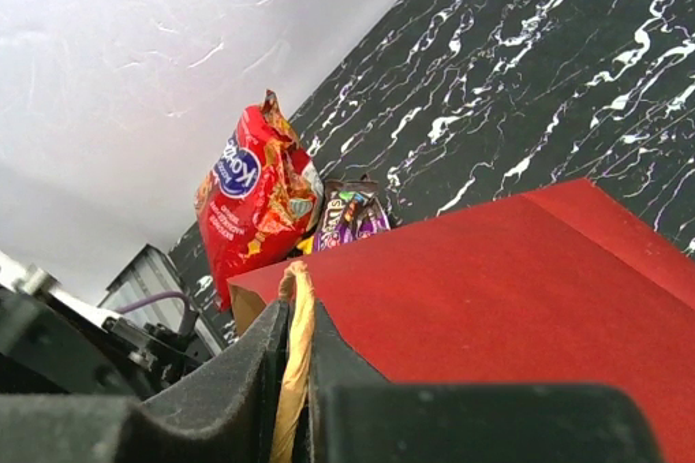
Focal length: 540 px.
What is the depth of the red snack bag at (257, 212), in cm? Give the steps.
Physical size ~ 14.2 cm
Edges: (214, 164), (290, 249)
Apparent size = sqrt((290 - 214)**2 + (249 - 164)**2) = 114 px
Depth = focal length * physical size / apparent size = 540 * 14.2 / 114 = 67.3 cm
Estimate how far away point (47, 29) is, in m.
0.625
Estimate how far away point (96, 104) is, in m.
0.692
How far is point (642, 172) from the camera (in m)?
0.461
